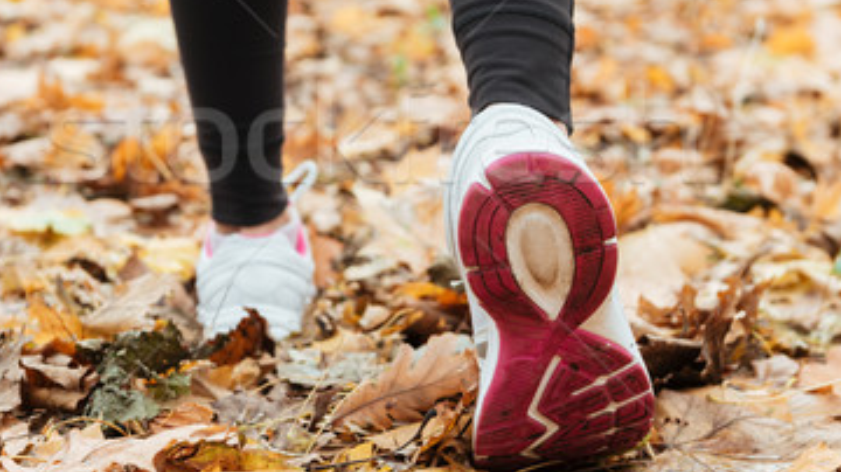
Tell which is farther away: the white shoe upper at <258, 274> or the dry brown leaf at <737, 452>. Use a full sentence.
=> Comparing the dry brown leaf at <737, 452> and the white shoe upper at <258, 274>, the more distant object is the white shoe upper.
What does the white shoe upper at <258, 274> measure across in centimetres? Use a full sentence.
=> Measured across, the white shoe upper at <258, 274> comes to 9.6 centimeters.
width of the white sneaker at <543, 295> in centimetres? Use a full sentence.
=> Side to side, the width of the white sneaker at <543, 295> is about 7.8 centimeters.
What distance is the white sneaker at <543, 295> from the camera at in centimetres? Use a full sentence.
=> The white sneaker at <543, 295> lies at roughly 86.1 centimeters from the camera.
